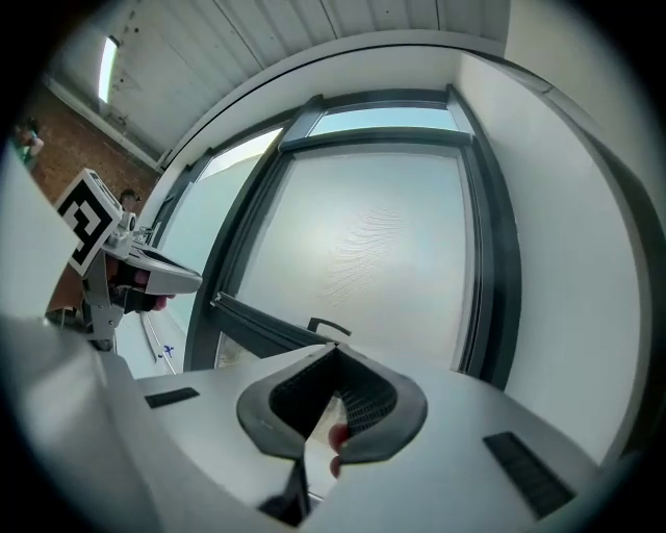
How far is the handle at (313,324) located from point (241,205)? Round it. 55cm
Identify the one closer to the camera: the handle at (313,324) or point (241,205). the handle at (313,324)
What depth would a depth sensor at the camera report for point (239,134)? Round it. 121cm
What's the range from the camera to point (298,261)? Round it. 53cm
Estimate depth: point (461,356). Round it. 27cm
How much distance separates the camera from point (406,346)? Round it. 36cm
